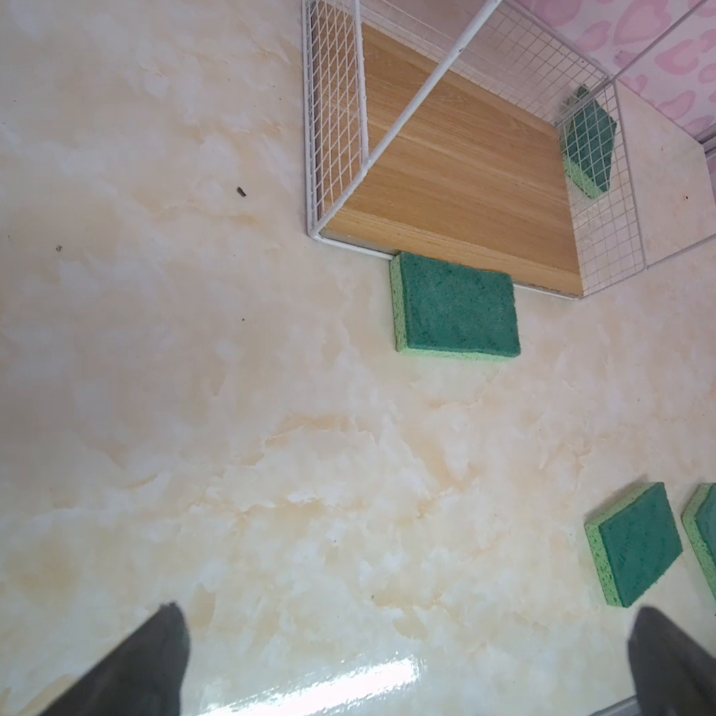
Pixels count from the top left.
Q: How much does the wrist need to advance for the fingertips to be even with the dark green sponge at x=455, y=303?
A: Still 28.5 cm.
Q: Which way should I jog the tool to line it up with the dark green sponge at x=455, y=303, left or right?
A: It's right for the dark green sponge at x=455, y=303.
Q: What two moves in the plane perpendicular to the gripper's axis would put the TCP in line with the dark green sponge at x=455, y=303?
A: The gripper should go 3.7 cm right and 3.2 cm down.
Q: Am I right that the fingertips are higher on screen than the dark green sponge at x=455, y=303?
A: No.
